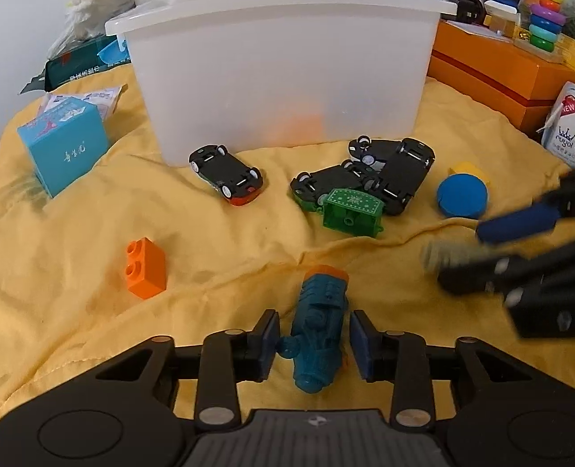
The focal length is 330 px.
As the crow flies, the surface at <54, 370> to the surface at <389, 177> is 24.1 centimetres.
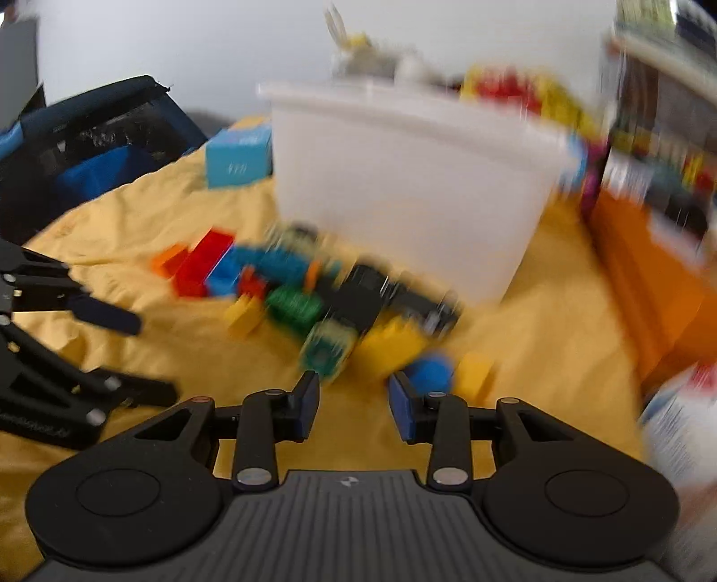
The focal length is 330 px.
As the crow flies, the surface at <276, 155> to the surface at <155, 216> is 14.7 centimetres.
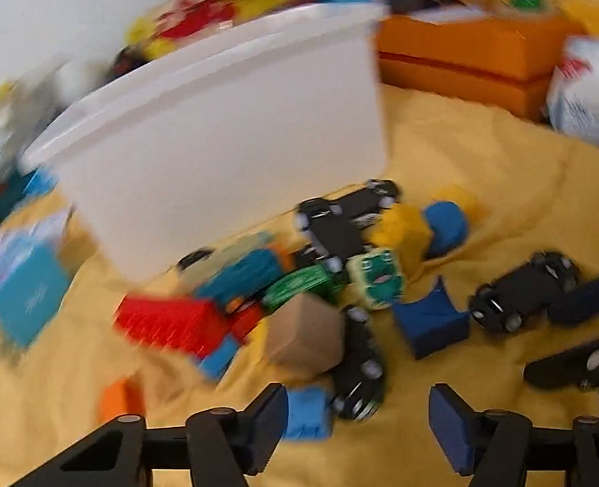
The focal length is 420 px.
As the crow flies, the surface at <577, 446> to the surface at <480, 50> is 37.9 centimetres.
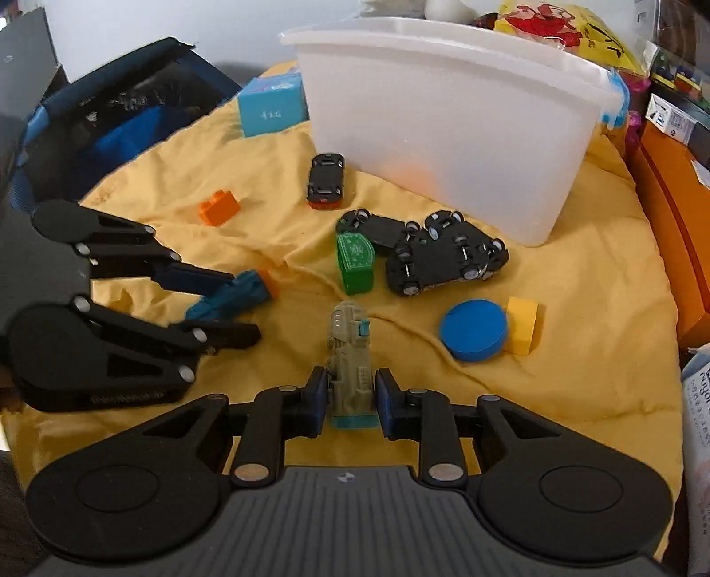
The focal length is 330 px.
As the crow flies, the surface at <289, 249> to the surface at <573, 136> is 19.8 centimetres.
